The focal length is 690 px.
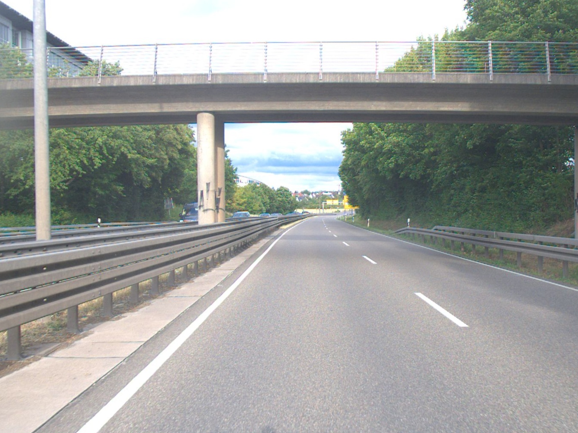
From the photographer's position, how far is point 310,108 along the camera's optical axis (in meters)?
23.5

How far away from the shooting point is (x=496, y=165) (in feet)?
135

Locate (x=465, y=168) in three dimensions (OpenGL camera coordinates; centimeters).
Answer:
(1227, 317, -4740)

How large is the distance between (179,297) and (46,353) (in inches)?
191

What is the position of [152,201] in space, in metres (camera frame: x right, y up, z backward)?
(-13.66, 1.45, -70.52)

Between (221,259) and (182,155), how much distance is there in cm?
5028

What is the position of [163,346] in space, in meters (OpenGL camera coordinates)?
(-1.42, -1.41, -7.96)

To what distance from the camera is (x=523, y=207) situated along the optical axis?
114 feet

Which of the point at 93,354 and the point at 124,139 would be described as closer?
the point at 93,354

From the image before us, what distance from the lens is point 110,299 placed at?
10.1m

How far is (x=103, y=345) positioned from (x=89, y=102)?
17356mm

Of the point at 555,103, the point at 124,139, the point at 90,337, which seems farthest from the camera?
the point at 124,139

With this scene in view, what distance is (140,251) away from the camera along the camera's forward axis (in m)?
10.9

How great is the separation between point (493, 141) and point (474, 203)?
4407 mm

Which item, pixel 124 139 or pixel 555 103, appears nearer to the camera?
pixel 555 103

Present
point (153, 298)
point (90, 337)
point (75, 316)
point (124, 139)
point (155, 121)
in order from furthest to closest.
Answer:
point (124, 139), point (155, 121), point (153, 298), point (75, 316), point (90, 337)

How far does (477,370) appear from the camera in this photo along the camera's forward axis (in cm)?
662

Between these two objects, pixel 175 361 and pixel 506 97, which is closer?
pixel 175 361

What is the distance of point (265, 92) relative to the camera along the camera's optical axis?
75.1ft

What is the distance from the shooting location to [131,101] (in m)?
23.9

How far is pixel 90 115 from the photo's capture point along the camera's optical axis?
2458 cm

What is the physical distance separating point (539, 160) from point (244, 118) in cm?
1488

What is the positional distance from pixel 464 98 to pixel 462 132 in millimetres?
15475
